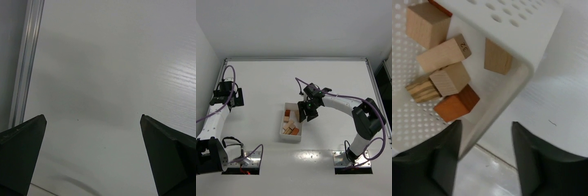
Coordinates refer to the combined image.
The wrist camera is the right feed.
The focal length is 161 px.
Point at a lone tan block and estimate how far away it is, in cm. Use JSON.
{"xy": [498, 61], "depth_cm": 15.6}
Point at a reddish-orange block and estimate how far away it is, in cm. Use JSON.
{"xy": [457, 104], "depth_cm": 20.1}
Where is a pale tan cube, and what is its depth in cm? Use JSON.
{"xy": [449, 78], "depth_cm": 18.3}
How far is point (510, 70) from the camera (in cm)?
17.3
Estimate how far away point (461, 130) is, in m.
0.140
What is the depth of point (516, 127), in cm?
11.7
